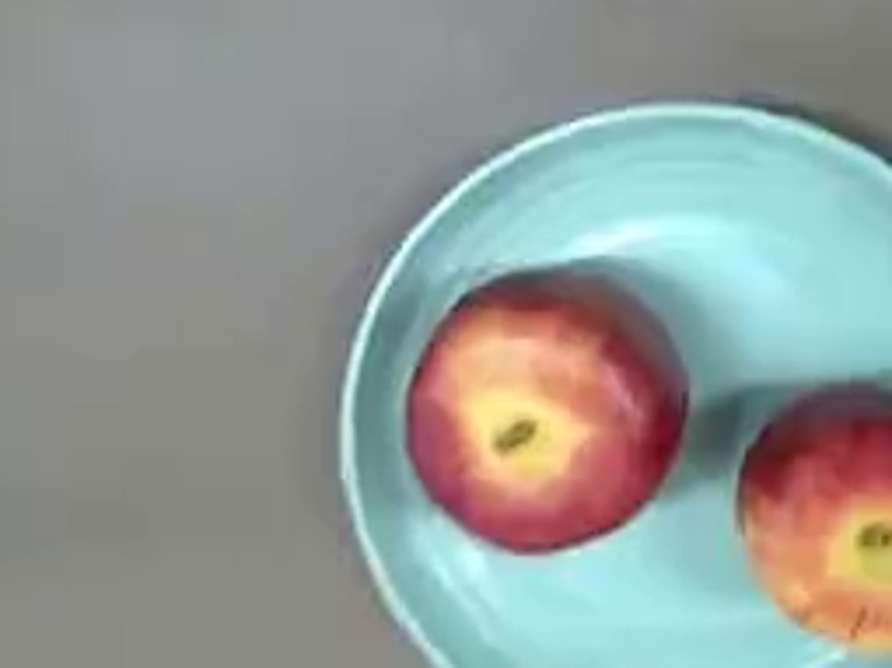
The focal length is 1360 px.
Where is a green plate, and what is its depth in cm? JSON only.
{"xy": [799, 264], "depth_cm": 38.6}
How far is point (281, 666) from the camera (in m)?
0.456
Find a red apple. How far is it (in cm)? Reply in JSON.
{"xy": [550, 382], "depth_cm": 34.4}
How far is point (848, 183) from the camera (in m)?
0.371
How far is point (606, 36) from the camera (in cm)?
39.1
